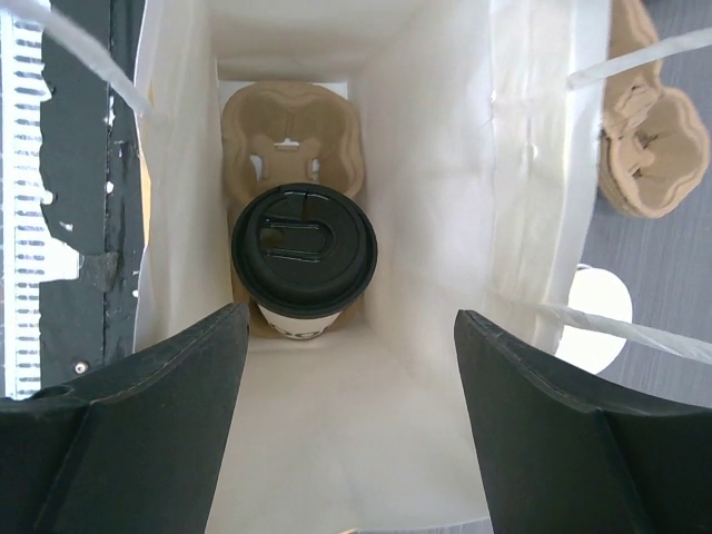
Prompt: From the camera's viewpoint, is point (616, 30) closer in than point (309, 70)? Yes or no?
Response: no

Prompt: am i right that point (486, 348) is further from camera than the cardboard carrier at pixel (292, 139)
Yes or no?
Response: no

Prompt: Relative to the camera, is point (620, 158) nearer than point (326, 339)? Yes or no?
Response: no

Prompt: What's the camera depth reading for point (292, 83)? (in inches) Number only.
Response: 13.0

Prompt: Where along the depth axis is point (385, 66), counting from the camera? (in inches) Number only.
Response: 11.4

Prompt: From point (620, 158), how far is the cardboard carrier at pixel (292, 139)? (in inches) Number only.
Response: 13.0

